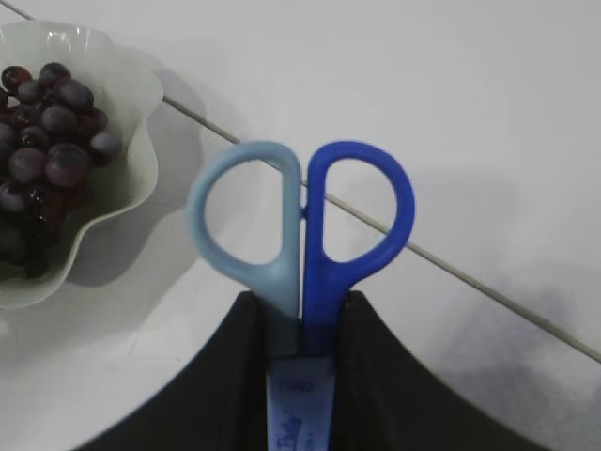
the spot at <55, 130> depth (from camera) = 27 cm.
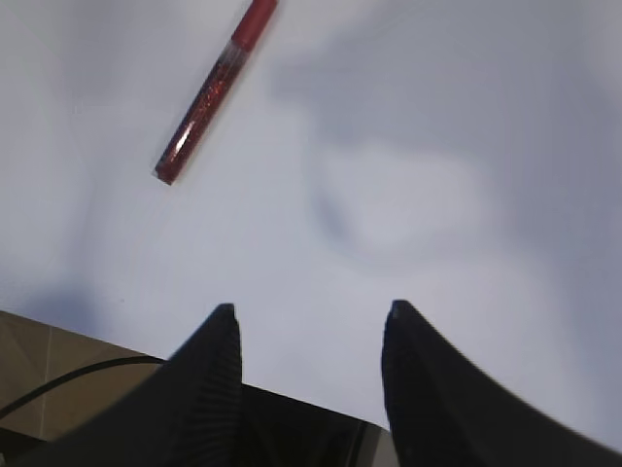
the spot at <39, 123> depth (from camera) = 33 cm.
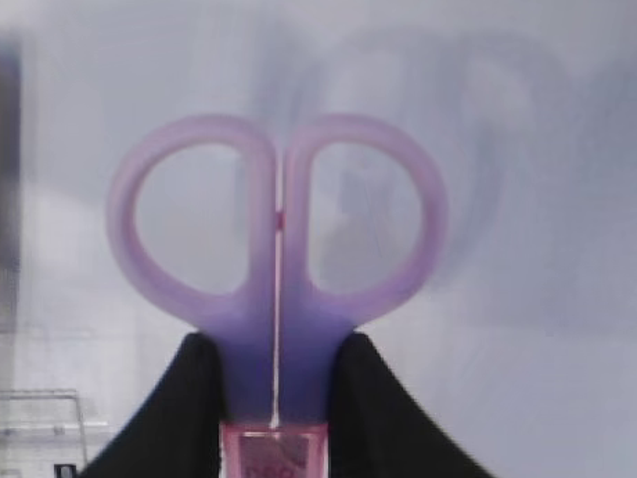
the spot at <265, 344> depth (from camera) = 11 cm.
